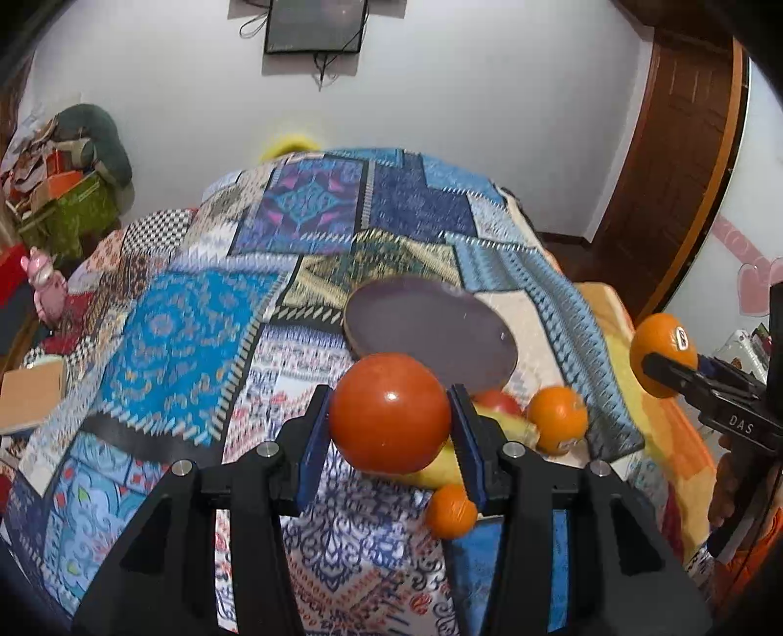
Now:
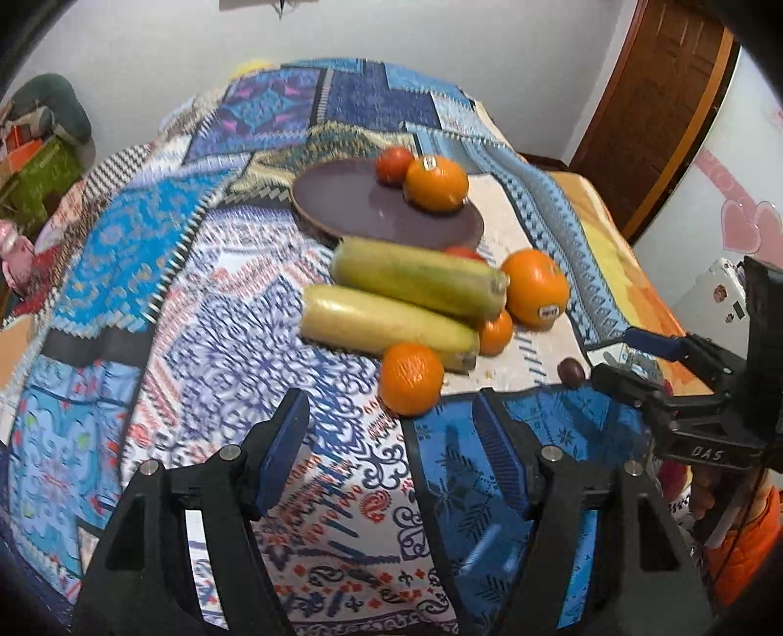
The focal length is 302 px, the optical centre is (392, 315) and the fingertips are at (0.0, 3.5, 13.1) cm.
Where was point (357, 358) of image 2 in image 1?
[408, 490]
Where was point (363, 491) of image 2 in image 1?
[412, 593]
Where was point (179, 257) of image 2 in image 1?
[238, 373]
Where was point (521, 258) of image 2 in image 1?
[548, 396]
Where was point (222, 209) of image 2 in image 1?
[278, 327]
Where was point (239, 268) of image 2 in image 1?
[298, 395]
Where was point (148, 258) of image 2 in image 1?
[206, 367]
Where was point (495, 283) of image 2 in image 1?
[528, 440]
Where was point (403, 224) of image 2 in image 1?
[445, 353]
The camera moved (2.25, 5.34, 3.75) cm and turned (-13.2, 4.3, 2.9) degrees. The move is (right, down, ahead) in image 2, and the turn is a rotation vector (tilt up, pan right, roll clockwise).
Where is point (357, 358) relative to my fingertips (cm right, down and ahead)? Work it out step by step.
Same point in image 1: (408, 490)
Lens distortion: too large to triangulate
Depth ≈ 17.8 cm
Right of the camera = (x − centre x) × depth / focal length = (357 − 392) × 17.8 / 302 = -2.1 cm
Down from the camera = (y − centre y) × depth / focal length = (358 − 315) × 17.8 / 302 = 2.5 cm
Offset = (right, down, depth) − fingertips = (-2.1, 2.5, 17.8) − (0.0, 3.5, 13.1) = (-2.1, -1.0, 4.7) cm
Would closing now pinch that exact spot? no
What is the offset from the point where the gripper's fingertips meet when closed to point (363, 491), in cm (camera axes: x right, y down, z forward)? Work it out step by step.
Same point in image 1: (412, 593)
Lens distortion: too large to triangulate
Depth ≈ 12.1 cm
Right of the camera ≈ -1.4 cm
Down from the camera ≈ 8.1 cm
Offset = (right, down, depth) − fingertips = (-1.4, 8.1, 12.1) − (0.0, 3.5, 13.1) = (-1.4, 4.6, -1.0) cm
Would closing now pinch that exact spot? no
